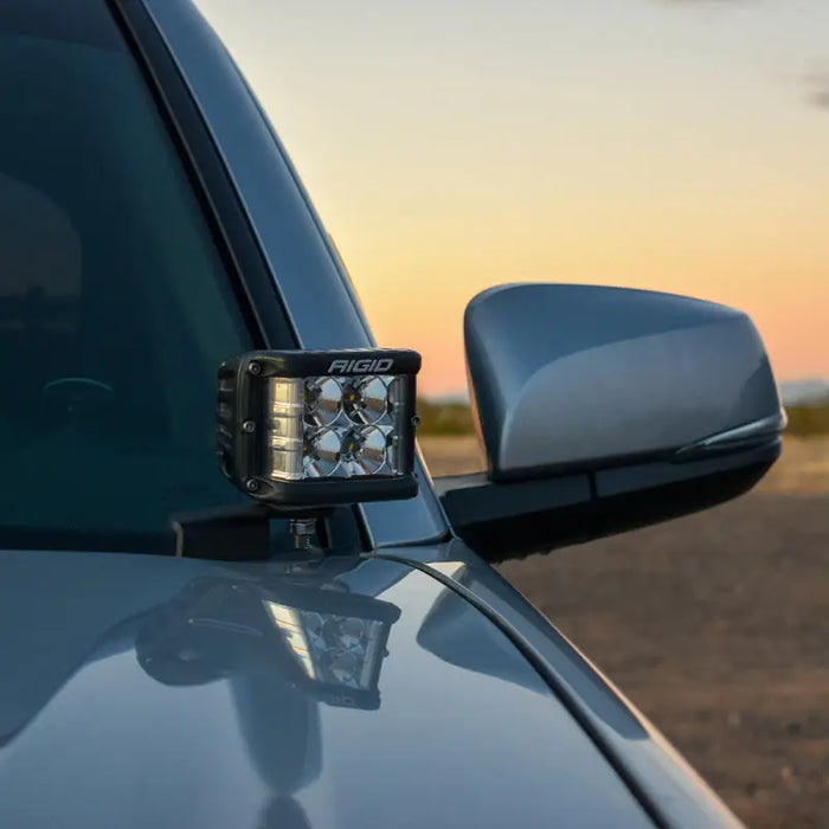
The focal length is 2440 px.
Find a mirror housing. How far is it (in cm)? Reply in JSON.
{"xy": [606, 412], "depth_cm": 190.4}
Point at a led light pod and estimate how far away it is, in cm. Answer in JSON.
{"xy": [320, 425], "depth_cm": 158.5}
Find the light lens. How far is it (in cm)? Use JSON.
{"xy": [335, 426], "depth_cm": 159.2}
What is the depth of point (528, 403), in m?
1.87
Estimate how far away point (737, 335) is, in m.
2.01
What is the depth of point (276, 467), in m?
1.58
